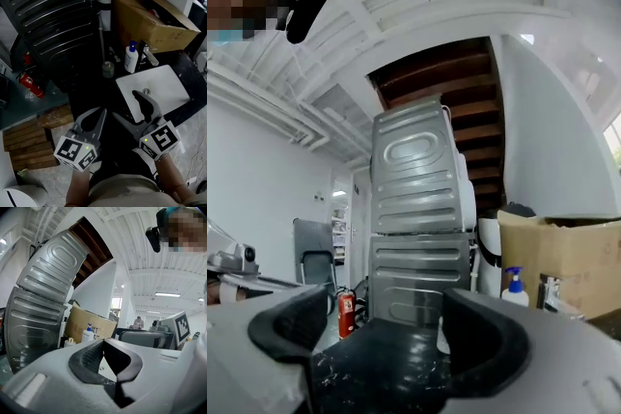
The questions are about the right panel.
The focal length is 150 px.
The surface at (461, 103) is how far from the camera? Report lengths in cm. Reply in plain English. In this image, the depth of the surface at (461, 103) is roughly 152.2 cm.
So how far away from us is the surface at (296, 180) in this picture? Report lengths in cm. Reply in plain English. Measured from the camera, the surface at (296, 180) is 161.0 cm away.
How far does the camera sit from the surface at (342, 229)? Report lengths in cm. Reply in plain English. Seen from the camera, the surface at (342, 229) lies at a depth of 235.4 cm.
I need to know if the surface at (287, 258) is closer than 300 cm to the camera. Yes
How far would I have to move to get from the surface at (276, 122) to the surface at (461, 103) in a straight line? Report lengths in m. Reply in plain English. The direct distance between the surface at (276, 122) and the surface at (461, 103) works out to 2.365 m.
